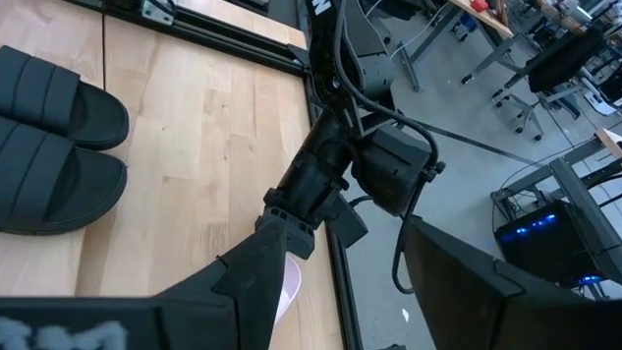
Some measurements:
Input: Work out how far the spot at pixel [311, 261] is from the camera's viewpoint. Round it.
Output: 0.48 meters
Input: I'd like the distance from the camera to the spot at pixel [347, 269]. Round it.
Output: 0.48 meters
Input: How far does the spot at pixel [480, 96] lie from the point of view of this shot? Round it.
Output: 3.52 meters
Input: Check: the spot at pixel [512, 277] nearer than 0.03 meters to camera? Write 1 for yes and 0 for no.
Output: 0
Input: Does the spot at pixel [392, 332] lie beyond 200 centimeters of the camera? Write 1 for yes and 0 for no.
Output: 0
